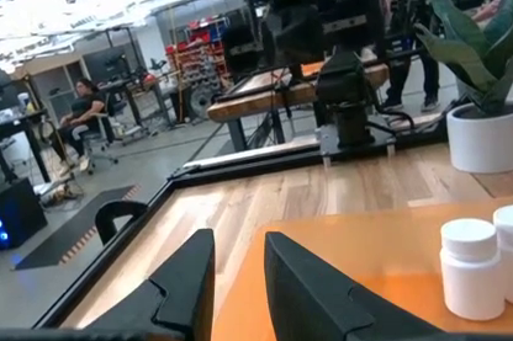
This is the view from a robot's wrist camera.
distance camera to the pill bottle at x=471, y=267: 29.4 centimetres.
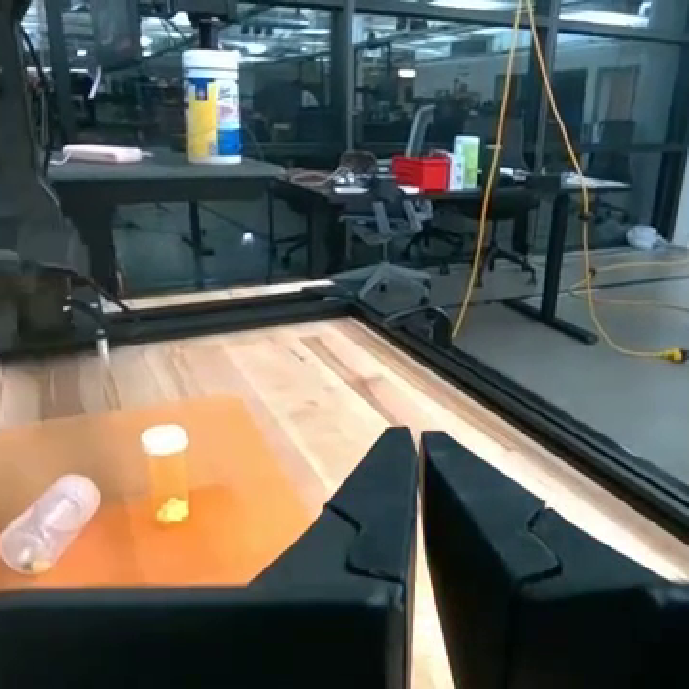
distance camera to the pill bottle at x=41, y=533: 35.9 centimetres.
